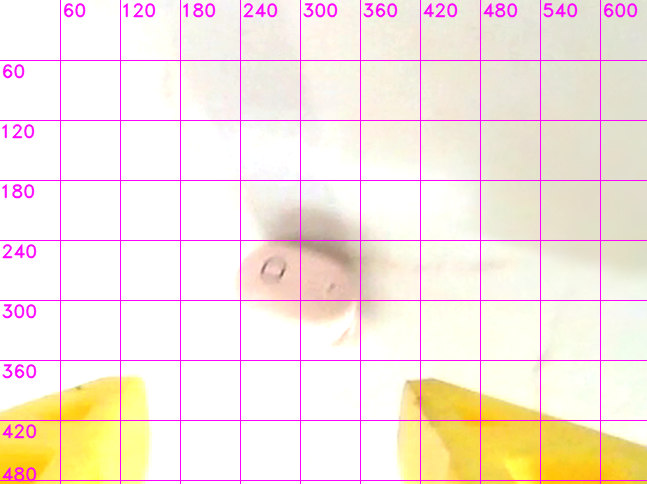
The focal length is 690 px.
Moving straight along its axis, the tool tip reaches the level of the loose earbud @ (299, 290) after 26mm.
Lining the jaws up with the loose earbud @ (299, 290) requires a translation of 4mm right and 0mm up.
